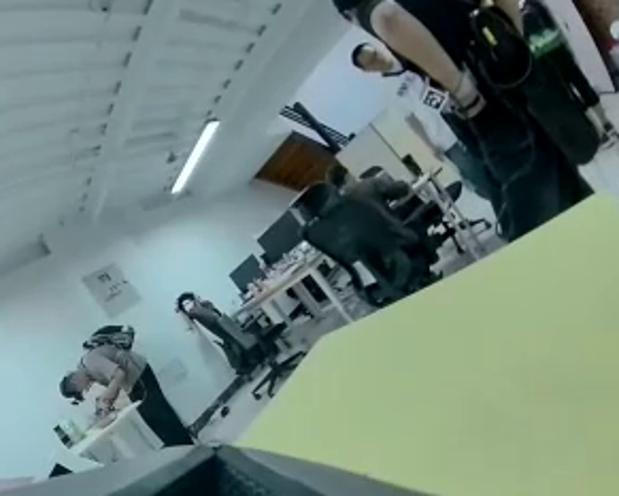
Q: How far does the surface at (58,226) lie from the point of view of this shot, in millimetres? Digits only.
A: 2952
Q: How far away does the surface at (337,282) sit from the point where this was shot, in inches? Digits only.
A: 192.0
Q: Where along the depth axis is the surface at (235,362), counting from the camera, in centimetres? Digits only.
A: 260.0
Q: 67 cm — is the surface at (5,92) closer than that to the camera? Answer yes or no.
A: No
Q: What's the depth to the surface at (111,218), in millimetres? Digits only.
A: 3503
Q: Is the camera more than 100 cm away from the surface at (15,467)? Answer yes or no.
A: Yes
